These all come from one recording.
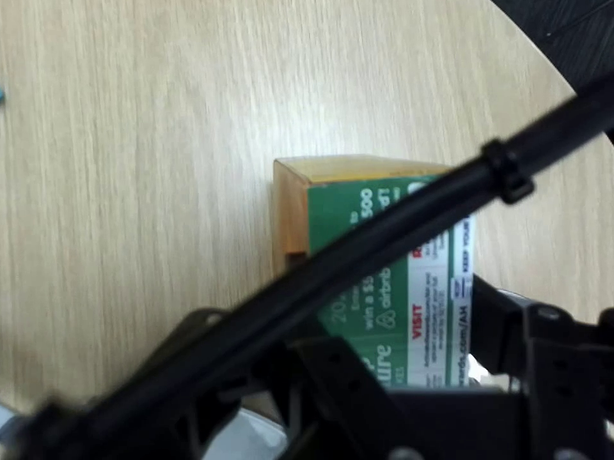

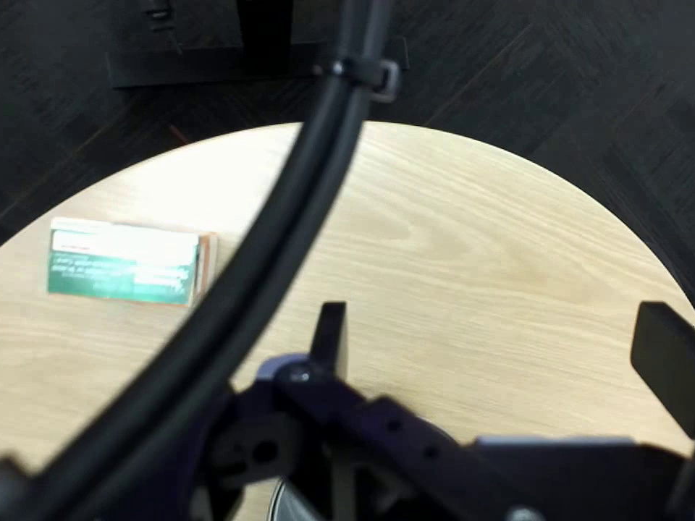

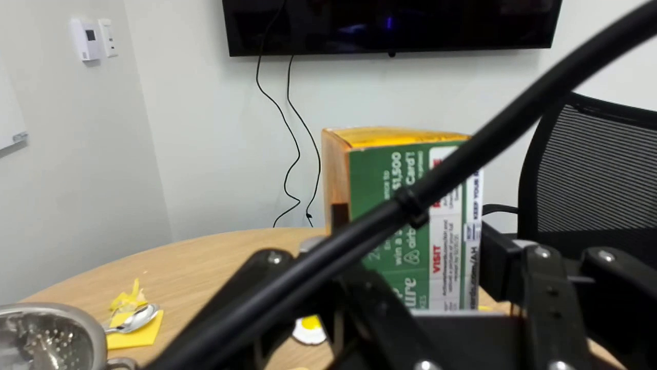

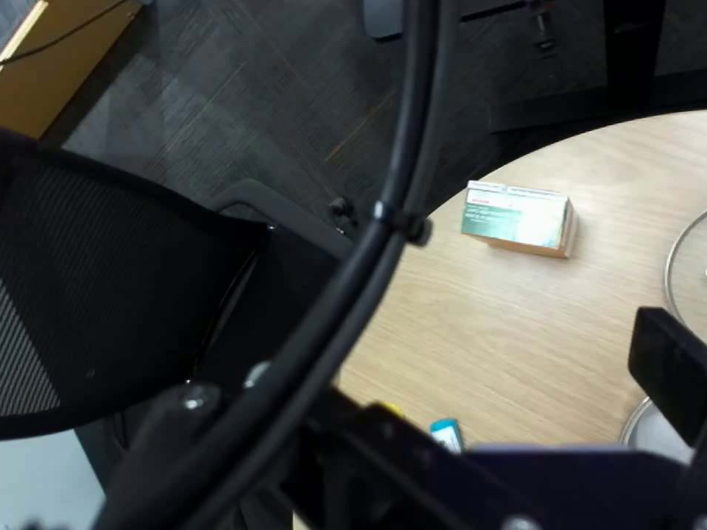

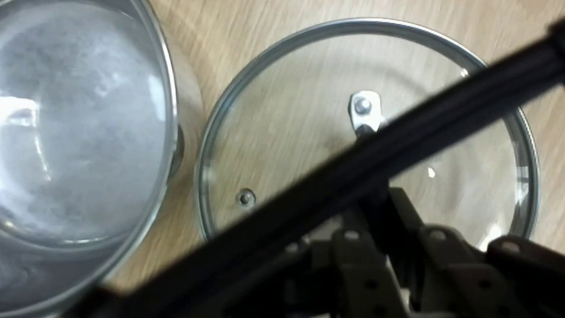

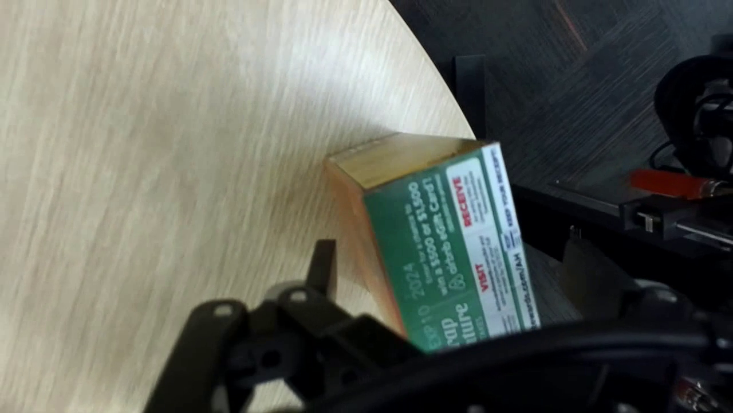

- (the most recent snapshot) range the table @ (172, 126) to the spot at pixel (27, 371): 6 inches
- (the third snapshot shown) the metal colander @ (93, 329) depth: 14 inches
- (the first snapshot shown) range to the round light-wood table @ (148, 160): 11 inches
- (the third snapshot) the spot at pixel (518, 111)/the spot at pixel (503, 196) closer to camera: the spot at pixel (518, 111)
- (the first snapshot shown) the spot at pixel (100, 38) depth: 11 inches
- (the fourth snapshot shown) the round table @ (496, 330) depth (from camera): 23 inches
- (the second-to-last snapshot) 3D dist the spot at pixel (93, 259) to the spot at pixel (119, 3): 6 inches
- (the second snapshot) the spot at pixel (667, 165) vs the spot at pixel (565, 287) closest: the spot at pixel (565, 287)
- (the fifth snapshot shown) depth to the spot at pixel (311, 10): 10 inches
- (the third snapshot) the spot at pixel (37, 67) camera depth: 36 inches
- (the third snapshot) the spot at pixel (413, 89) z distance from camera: 54 inches
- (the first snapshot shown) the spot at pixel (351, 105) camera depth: 12 inches
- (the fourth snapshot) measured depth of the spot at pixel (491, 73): 53 inches
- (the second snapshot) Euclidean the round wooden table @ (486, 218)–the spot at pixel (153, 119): 35 inches
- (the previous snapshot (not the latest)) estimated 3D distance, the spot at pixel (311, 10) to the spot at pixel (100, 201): 7 inches
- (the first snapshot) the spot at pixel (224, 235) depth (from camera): 11 inches
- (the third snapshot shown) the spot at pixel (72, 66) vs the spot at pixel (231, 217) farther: the spot at pixel (231, 217)
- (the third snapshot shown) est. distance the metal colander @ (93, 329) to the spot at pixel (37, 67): 33 inches
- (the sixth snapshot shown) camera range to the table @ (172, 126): 9 inches
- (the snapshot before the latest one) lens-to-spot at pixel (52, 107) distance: 11 inches
